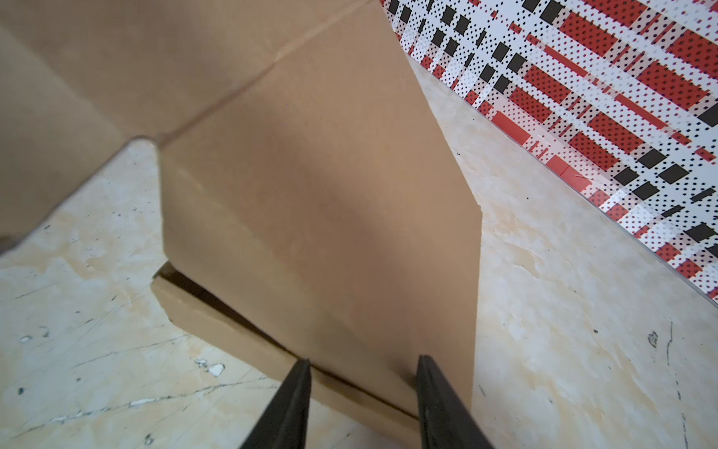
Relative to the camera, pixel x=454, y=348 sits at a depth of 128 mm.
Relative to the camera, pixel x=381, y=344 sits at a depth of 88 mm.
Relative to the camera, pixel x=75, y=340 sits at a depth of 137 mm.
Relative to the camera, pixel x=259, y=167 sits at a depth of 68 mm.
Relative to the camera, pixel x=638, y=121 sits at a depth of 362 mm.
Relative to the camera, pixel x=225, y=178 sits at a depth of 60 mm.
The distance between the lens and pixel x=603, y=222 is 362 mm.
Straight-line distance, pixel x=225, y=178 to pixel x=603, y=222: 470 mm.
